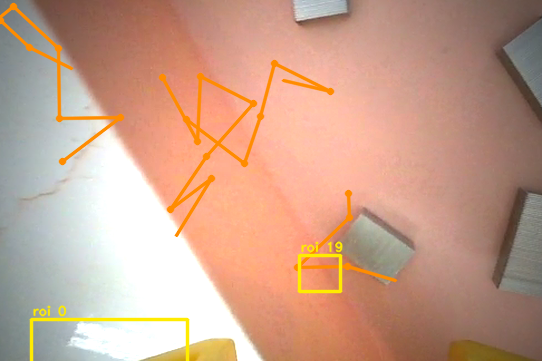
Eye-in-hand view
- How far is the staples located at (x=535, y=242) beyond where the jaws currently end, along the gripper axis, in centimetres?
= 2.7
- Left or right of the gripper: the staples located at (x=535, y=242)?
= right
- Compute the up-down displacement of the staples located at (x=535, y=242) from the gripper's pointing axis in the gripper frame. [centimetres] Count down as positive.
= -1.3
